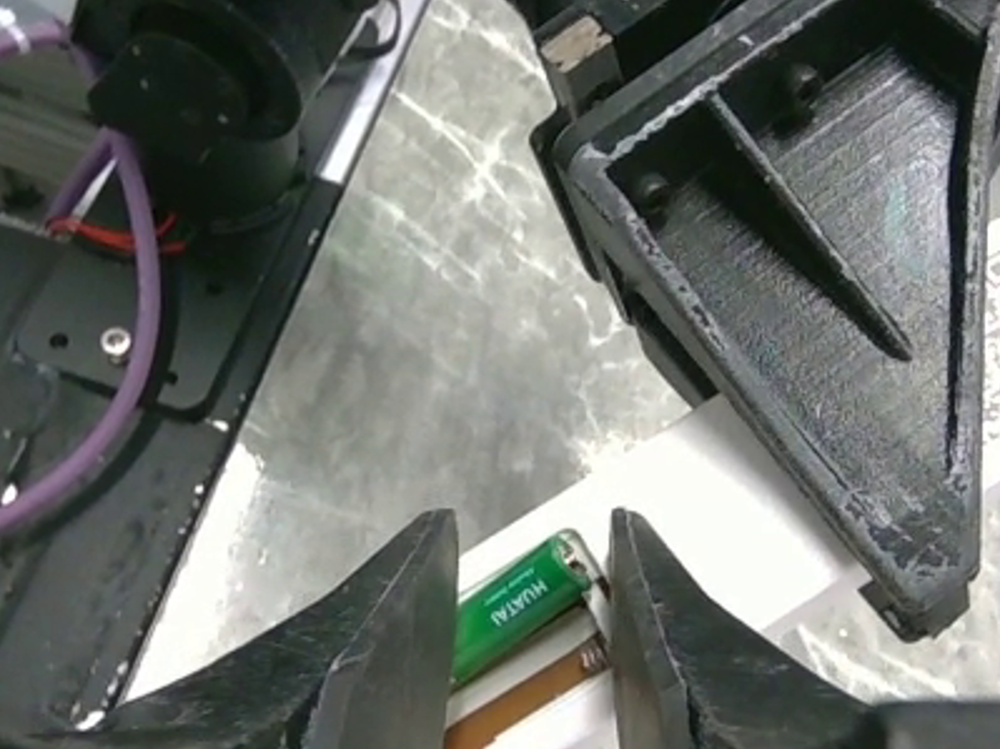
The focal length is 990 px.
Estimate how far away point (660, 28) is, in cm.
15.5
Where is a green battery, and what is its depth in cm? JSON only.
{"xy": [550, 582], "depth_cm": 15.1}
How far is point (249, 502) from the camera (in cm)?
35.3
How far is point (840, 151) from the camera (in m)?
0.157
